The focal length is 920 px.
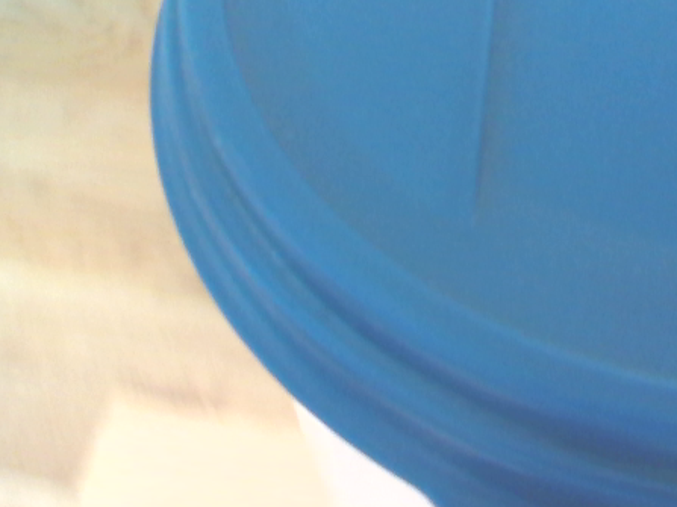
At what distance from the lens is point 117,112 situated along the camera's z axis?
1.605 ft

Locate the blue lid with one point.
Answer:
(565,155)

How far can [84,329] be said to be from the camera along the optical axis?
1.476ft

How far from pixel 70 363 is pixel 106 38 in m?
0.179

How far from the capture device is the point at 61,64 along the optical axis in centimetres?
50.3

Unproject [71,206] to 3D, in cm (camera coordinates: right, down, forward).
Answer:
(-13.6, -2.4, 47.6)

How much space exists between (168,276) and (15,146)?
0.114 metres

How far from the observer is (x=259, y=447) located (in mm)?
422

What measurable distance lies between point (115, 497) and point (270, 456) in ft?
0.231

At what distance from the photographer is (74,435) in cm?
43.3

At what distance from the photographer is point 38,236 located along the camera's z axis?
472 millimetres

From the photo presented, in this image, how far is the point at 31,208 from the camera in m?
0.477

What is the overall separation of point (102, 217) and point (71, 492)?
0.134 m

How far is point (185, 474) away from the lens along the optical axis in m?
0.422

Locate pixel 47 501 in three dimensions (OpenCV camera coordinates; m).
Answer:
(-0.129, 0.110, 0.423)
